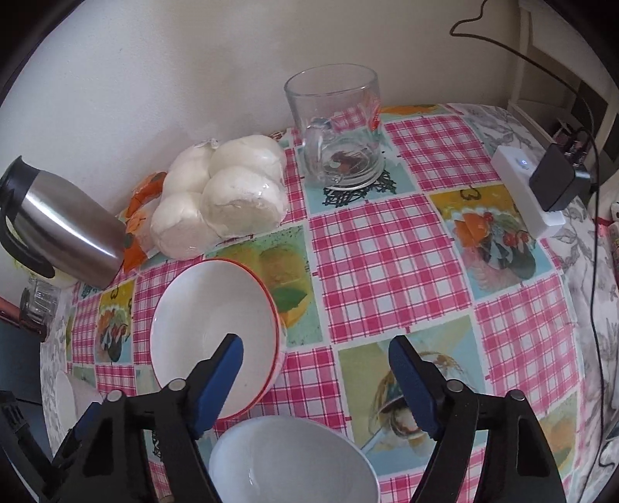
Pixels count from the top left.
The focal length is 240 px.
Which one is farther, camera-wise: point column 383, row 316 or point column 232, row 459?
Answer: Point column 383, row 316
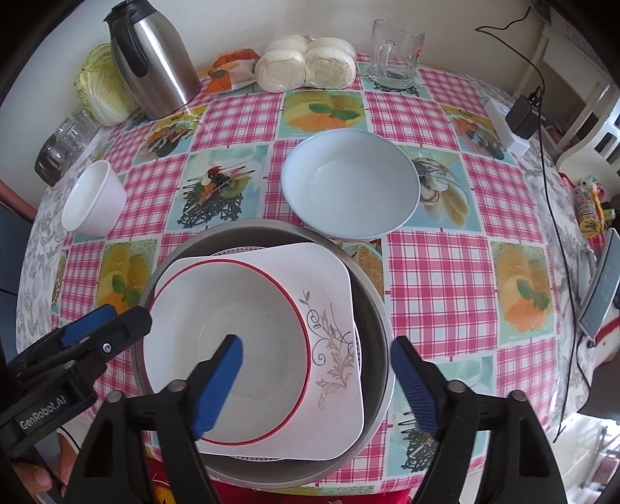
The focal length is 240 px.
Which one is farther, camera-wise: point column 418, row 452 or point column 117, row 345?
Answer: Point column 418, row 452
